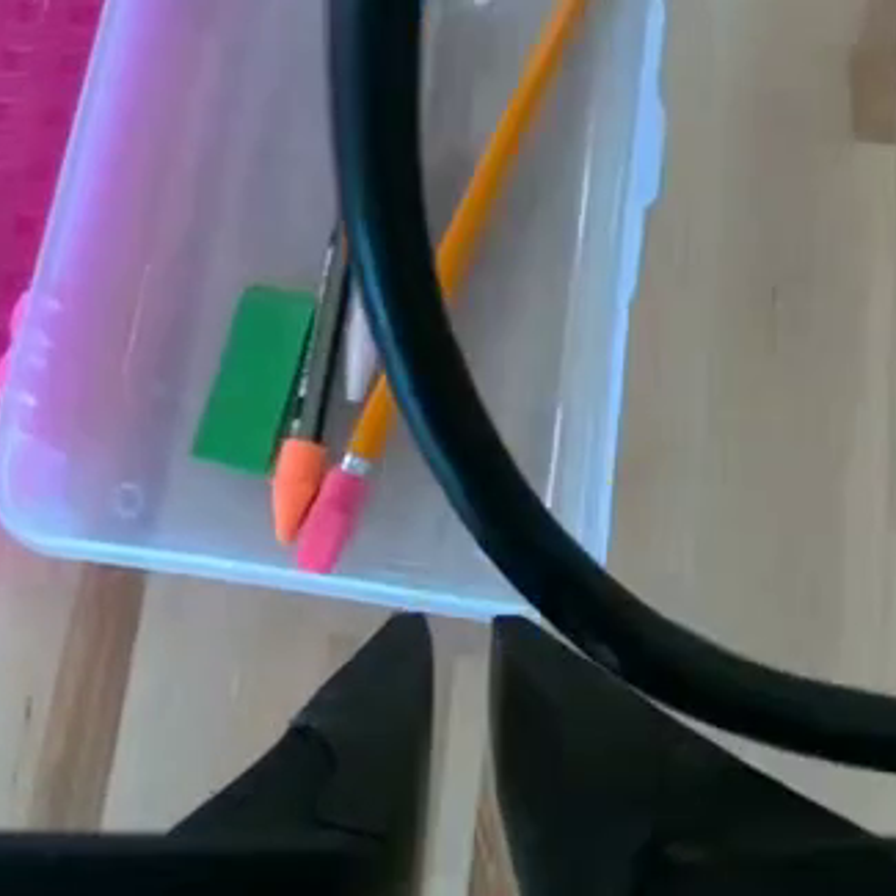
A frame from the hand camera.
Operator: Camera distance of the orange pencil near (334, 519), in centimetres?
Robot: 21.1 cm or so.
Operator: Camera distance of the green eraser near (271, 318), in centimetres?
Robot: 22.5 cm or so.
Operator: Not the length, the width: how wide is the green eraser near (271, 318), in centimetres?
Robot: Something like 1.9 cm.
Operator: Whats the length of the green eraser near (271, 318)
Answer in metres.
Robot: 0.047 m end to end.
